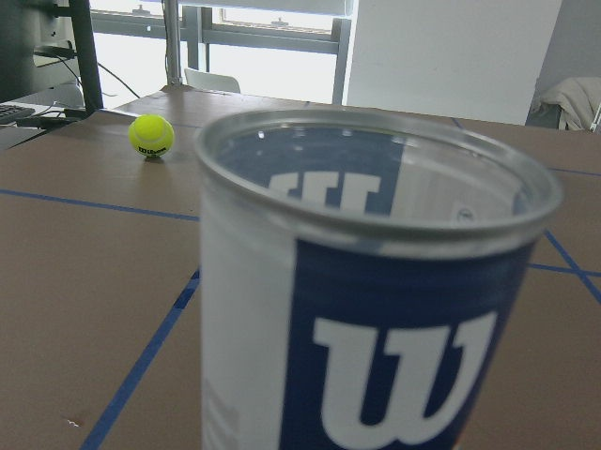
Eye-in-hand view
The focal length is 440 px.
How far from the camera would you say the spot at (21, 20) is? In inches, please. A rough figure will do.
Roughly 32 inches.
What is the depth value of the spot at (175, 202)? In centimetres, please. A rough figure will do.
Maybe 56 centimetres.
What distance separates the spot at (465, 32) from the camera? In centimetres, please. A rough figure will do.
213 centimetres, roughly.
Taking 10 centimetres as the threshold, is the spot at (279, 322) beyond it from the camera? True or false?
true
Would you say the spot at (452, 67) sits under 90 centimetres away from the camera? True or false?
false
